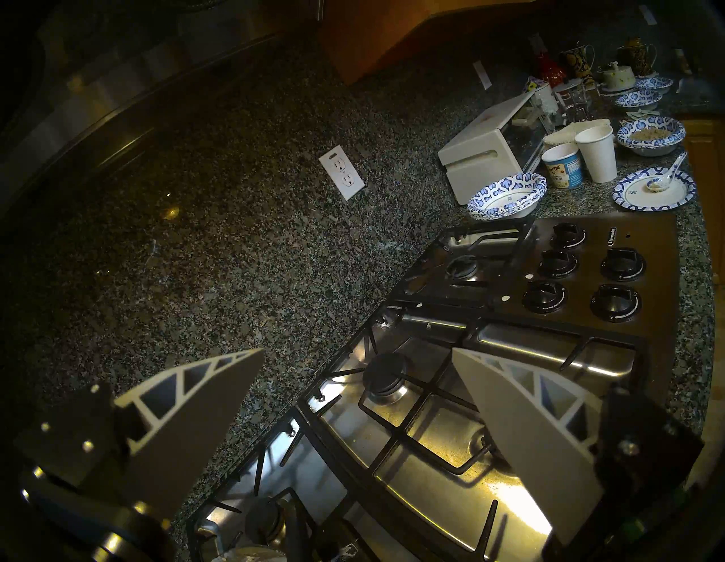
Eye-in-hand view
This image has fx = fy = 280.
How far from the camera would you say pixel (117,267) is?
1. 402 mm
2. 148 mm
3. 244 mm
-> 1
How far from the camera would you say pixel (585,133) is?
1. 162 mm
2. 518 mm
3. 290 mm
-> 2
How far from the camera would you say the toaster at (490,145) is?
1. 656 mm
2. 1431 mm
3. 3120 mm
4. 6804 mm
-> 1
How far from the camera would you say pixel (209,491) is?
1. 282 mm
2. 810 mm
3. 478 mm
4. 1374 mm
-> 3
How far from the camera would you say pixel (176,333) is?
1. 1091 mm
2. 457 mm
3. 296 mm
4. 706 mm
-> 2
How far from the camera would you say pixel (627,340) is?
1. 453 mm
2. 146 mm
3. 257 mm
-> 3
